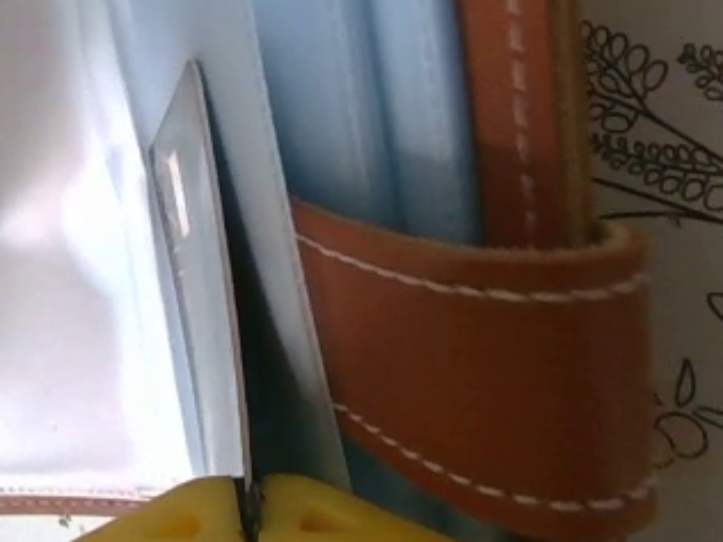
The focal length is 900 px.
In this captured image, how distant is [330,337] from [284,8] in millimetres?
30

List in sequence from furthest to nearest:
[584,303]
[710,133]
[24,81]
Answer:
[24,81]
[710,133]
[584,303]

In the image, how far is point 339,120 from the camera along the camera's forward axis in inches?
3.11

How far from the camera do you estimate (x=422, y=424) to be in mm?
76

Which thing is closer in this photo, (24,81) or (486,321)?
(486,321)

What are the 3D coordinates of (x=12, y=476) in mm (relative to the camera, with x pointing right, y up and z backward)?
(-65, -38, -163)

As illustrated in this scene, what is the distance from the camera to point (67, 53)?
0.133 meters

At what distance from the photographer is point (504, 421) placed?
0.231ft

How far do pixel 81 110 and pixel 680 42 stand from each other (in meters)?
0.089

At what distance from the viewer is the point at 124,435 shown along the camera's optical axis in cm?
15.1

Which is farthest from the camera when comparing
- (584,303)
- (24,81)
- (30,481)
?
(30,481)

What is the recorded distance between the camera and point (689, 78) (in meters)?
0.087

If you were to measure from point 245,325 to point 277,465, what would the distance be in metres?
0.015

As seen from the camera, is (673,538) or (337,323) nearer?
(337,323)

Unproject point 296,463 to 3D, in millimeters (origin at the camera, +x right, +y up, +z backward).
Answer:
(-7, -19, -91)

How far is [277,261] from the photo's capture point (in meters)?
0.083

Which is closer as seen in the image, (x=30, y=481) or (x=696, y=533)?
(x=696, y=533)

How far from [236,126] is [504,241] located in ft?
0.089

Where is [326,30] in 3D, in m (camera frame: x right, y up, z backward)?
(-0.003, 0.021, -0.078)

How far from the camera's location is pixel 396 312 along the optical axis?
7.4cm

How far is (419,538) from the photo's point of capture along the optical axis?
0.257 ft

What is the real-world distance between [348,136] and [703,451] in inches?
1.98
